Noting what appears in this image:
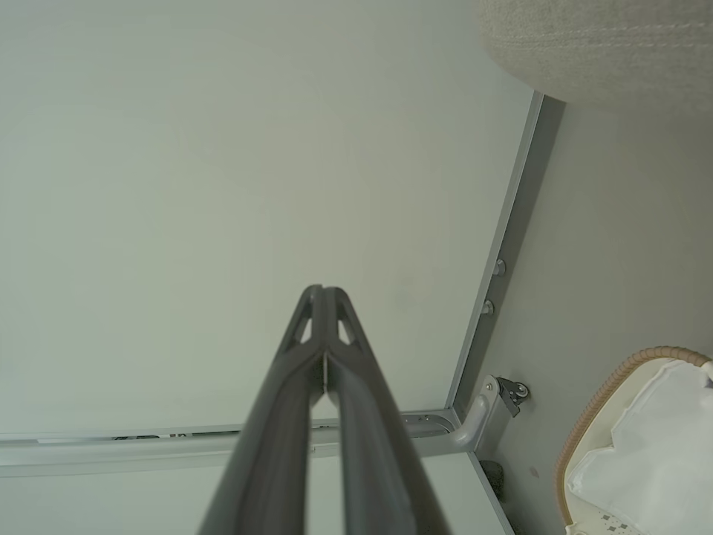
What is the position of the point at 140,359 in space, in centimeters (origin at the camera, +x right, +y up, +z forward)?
(-45.1, -19.4, 71.1)

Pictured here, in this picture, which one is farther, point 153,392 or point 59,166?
point 153,392

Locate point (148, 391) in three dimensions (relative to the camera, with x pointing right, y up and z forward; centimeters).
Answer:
(-46.1, -27.9, 75.7)

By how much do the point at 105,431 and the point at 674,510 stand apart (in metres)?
1.032

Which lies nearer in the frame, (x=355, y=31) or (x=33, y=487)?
(x=355, y=31)

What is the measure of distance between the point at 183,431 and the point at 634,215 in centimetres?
97.9

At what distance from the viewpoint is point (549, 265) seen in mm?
703

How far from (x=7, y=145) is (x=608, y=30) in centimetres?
71.5

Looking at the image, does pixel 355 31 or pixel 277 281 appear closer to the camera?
pixel 355 31

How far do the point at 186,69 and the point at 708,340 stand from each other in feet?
2.463

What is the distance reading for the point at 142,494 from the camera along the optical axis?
0.656 metres

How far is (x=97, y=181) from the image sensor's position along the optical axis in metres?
0.532

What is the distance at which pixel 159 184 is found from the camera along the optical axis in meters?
0.558

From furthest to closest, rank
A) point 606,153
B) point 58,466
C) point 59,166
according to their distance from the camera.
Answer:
point 58,466 → point 606,153 → point 59,166

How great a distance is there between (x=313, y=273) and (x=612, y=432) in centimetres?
49.0

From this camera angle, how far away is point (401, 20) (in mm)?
525

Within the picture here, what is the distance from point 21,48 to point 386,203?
23.38 inches

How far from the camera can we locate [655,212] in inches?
20.11

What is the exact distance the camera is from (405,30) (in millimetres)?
532

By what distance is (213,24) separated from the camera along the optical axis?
1.570 feet

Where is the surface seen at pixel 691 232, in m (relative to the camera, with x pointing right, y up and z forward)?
(0.400, 0.042, 0.467)

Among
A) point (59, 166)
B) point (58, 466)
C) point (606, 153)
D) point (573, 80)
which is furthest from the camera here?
point (58, 466)

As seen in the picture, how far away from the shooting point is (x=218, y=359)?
752 mm
